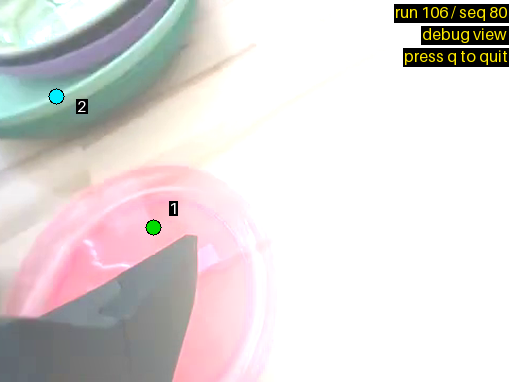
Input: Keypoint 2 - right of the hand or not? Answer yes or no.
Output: No
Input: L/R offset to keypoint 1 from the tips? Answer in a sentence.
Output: The off-center distance of keypoint 1 from the gripper centerline is 77 mm to the left.
